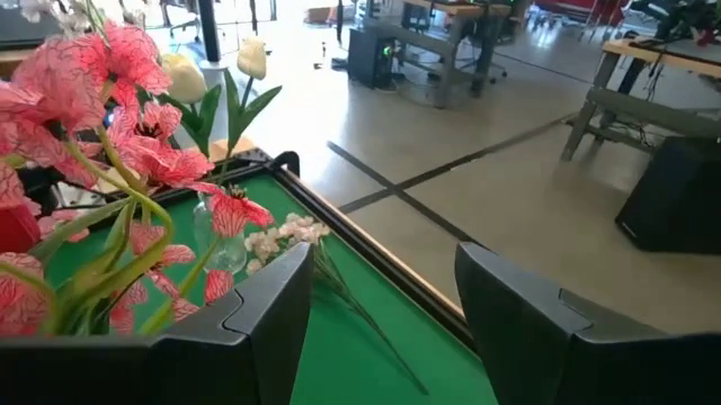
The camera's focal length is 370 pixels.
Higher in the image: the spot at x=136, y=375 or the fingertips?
the fingertips
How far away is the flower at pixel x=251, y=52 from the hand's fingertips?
32.8 cm
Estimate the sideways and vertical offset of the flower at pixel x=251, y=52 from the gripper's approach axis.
left 11.9 cm / up 6.5 cm
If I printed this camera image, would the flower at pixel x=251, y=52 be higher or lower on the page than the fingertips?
higher
